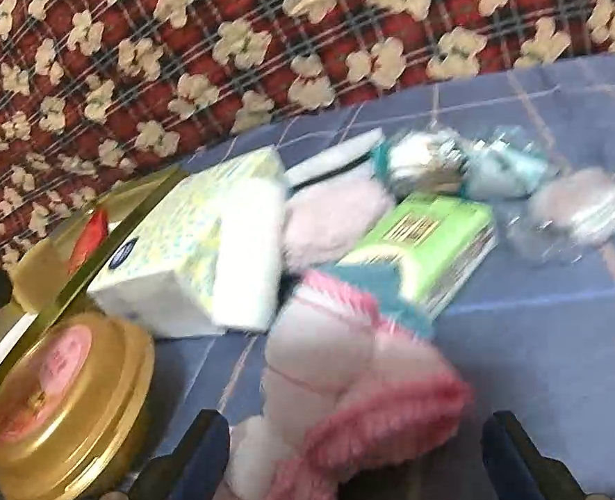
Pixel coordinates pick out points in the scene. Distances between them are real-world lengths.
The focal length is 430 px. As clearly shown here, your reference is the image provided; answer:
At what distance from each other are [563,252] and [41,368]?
0.264 meters

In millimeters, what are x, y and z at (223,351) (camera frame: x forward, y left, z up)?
(217, 45, -52)

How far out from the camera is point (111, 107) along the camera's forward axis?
0.577 meters

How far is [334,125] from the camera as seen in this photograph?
459 mm

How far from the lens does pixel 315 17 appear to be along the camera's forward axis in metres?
0.458

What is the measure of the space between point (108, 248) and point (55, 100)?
0.453 m

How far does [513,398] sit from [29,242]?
1.028m

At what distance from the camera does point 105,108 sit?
57.9 cm

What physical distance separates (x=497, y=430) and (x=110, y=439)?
14.7 cm

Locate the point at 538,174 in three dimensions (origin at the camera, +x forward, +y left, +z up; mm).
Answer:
(206, -123, 45)

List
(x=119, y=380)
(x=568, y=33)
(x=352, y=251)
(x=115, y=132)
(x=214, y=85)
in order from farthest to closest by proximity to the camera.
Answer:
(x=115, y=132), (x=214, y=85), (x=568, y=33), (x=352, y=251), (x=119, y=380)

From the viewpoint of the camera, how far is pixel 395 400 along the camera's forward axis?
9.6 centimetres

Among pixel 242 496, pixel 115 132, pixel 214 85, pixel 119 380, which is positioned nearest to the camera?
pixel 242 496

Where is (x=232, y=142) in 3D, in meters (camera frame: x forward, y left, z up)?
(0.576, 0.105, 0.150)

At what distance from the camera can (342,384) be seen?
4.07 inches

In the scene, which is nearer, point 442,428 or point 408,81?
point 442,428

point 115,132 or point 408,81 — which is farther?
point 115,132

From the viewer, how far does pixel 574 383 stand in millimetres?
125

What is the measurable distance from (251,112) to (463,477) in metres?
0.530

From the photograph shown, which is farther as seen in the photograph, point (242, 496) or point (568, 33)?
point (568, 33)

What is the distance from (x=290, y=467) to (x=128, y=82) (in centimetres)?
59.7

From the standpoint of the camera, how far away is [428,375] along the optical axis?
9.9cm

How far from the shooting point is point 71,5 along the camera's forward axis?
473 mm
